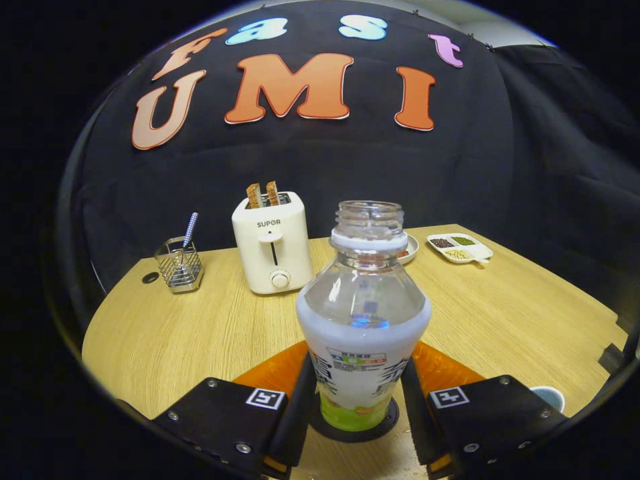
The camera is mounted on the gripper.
Let me know the depth of the white toaster at column 272, row 246. I need it in centimeters. A rough figure will do. -> approx. 34 cm
How far does the camera sit from the spot at column 420, row 390? I need it in centimeters. A rough figure will do. -> approx. 7 cm
Next: the spot at column 356, row 186 or the wooden table at column 193, row 333, which is closer to the camera? -> the wooden table at column 193, row 333
